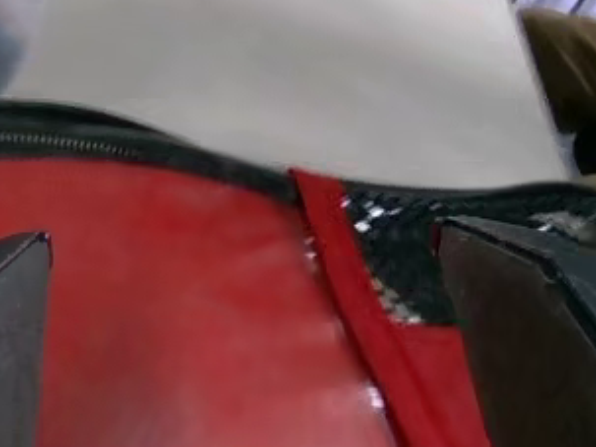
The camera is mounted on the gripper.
Can you tell how far the surface at column 136, row 345 is from the camera?
0.148 metres.

Can you tell how far the surface at column 195, row 219 is from the camera?
0.179 metres.

Can you tell how far the surface at column 455, row 168 is from the camera?
0.264 metres.

Can you tell how far the surface at column 500, row 365 is from the camera?
0.097 metres.

Can you tell how far the surface at column 30, row 6 is from the camera?
0.177 metres.

Can you tell how far the surface at column 246, row 54 is from the camera?
0.265 metres.

What's the distance from my viewpoint to the surface at column 181, row 410?
0.142 metres.

